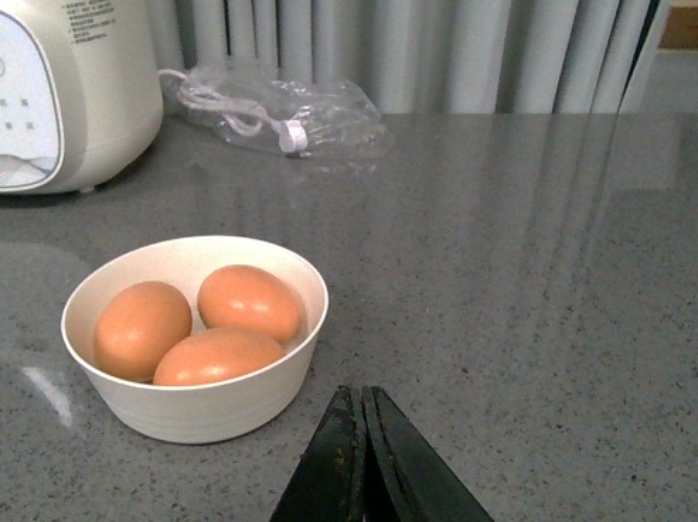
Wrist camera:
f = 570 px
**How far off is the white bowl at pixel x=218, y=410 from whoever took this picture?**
8.6 in

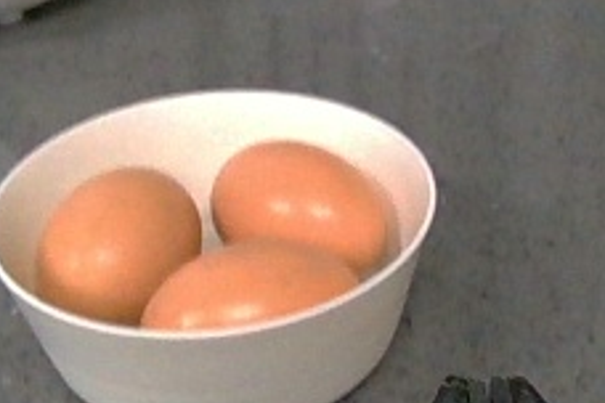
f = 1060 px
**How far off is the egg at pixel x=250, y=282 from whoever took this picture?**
9.9 in

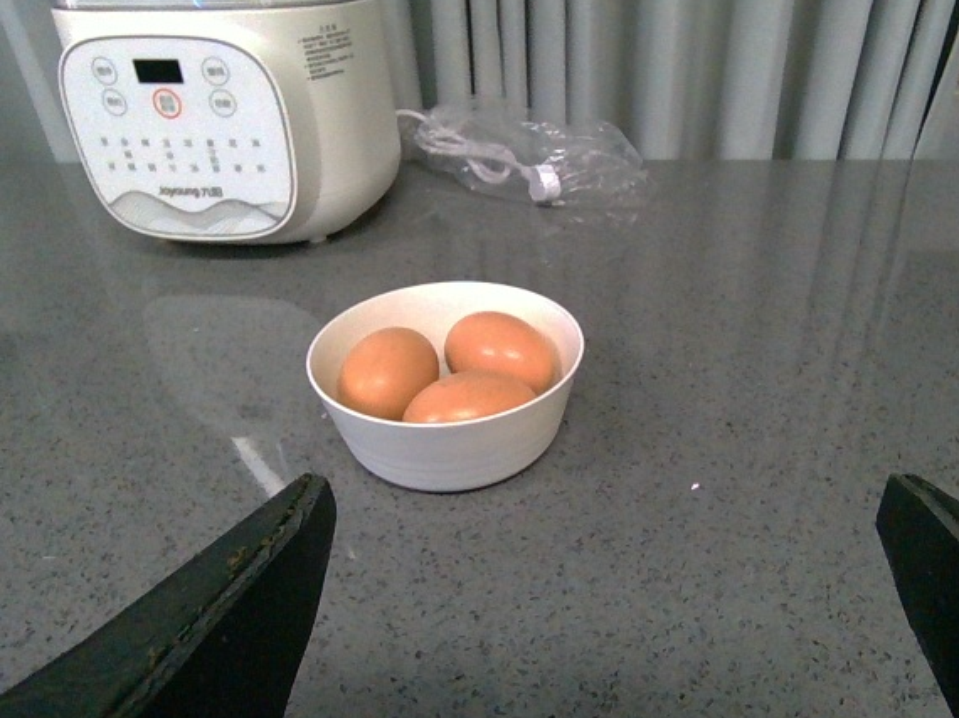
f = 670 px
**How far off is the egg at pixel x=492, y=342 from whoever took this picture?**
11.8 in

